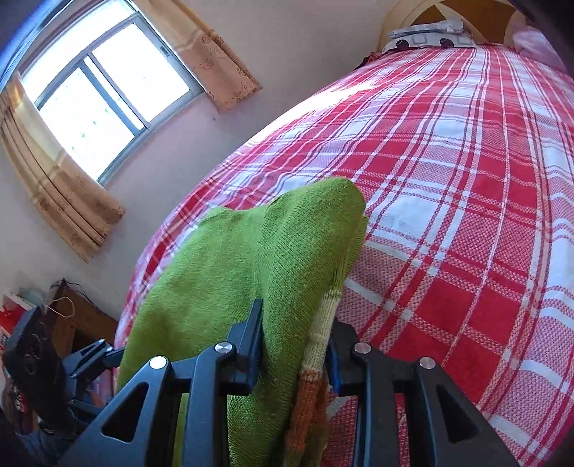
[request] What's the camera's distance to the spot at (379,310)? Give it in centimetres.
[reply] Maybe 12.7 cm.
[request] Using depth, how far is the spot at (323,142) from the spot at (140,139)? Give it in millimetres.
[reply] It comes to 1266 mm.
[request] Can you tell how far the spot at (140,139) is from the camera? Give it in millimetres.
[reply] 999 mm, roughly.
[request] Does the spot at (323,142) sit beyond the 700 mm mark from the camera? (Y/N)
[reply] N
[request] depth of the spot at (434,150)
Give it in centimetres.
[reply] I'd estimate 18.1 cm.
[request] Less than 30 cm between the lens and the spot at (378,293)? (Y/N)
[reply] Y
